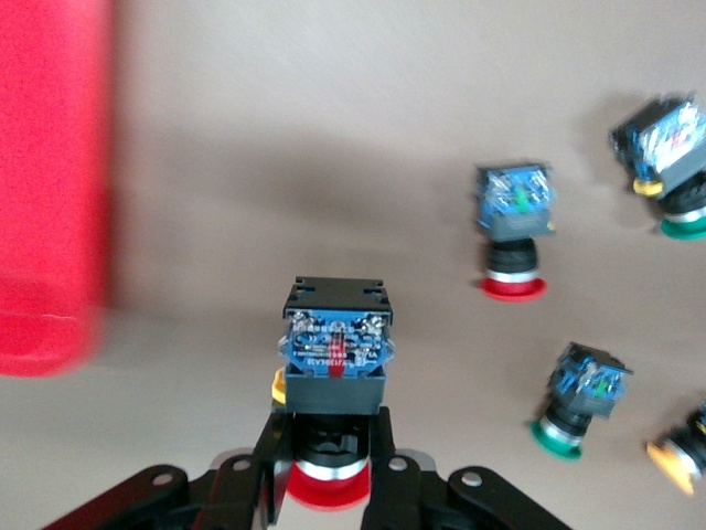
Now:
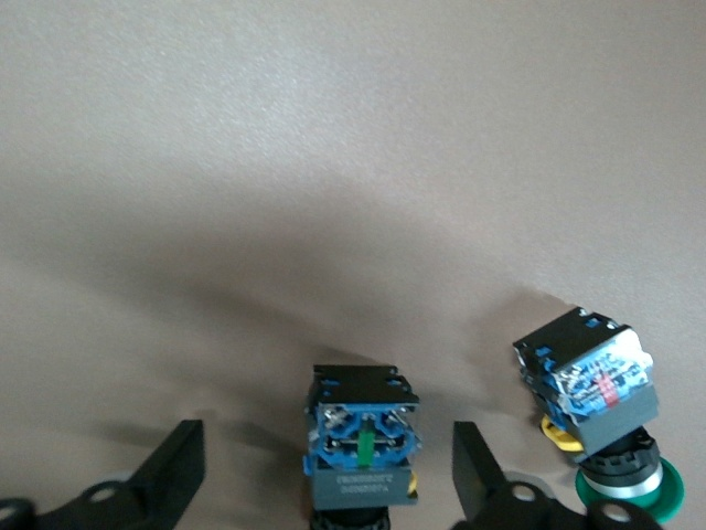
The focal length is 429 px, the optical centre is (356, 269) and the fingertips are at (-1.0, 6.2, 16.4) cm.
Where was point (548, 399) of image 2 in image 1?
[636, 163]
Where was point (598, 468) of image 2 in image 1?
[675, 204]
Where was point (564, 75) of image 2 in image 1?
out of view
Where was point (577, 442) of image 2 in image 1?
[657, 185]
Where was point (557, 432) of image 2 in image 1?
[644, 185]
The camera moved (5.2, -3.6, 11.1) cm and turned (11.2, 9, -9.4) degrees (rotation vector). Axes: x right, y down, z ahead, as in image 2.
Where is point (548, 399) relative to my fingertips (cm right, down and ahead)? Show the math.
Same point in image 1: (636, 163)
Lens distortion: small
Corrected for the turn = (636, 163) rotated by (-11.2, -9, 9.4) degrees = (550, 291)
Shift in y = 291 - 399 = -108 px
Pixels from centre = 291 - 269 = 22 px
Depth = (focal length × move down - pixels from centre × move ahead) / shift = (429 × (-3.6) - 22 × 11.1) / (-108) = (-1544.4 - 244.2) / (-108) = -1788.6 / (-108) = 16.6 cm
Right of the camera = (x - centre x) × depth / focal length = (548 - 356) × 16.6 / 429 = 7.4 cm
Down from the camera = (y - centre y) × depth / focal length = (399 - 269) × 16.6 / 429 = 5.0 cm
Offset = (right, down, depth) - fingertips = (7.4, 5.0, 16.6) - (-1.0, 6.2, 16.4) = (8.4, -1.2, 0.2) cm
Would closing now pinch that exact spot? no
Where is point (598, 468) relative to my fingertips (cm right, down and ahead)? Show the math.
Same point in image 1: (675, 204)
Lens distortion: small
Corrected for the turn = (675, 204) rotated by (-11.2, -9, 9.4) degrees = (580, 333)
Shift in y = 333 - 468 = -135 px
Pixels from centre = 333 - 269 = 64 px
Depth = (focal length × move down - pixels from centre × move ahead) / shift = (429 × (-3.6) - 64 × 11.1) / (-135) = (-1544.4 - 710.4) / (-135) = -2254.8 / (-135) = 16.7 cm
Right of the camera = (x - centre x) × depth / focal length = (598 - 356) × 16.7 / 429 = 9.4 cm
Down from the camera = (y - centre y) × depth / focal length = (468 - 269) × 16.7 / 429 = 7.7 cm
Offset = (right, down, depth) - fingertips = (9.4, 7.7, 16.7) - (-1.0, 6.2, 16.4) = (10.4, 1.5, 0.3) cm
Would closing now pinch that exact spot? no
